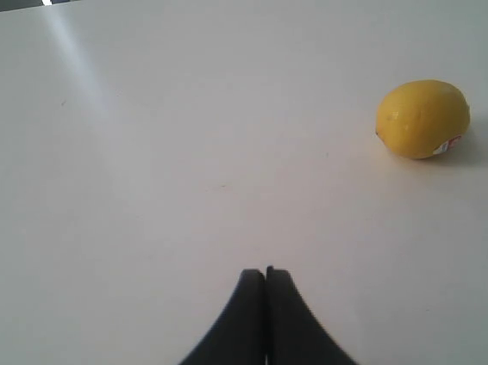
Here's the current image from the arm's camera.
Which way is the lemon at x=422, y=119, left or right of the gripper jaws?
Right.
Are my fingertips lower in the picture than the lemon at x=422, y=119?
Yes.
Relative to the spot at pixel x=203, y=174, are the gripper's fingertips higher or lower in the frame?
Lower.
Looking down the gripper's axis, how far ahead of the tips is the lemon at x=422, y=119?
17.9cm.
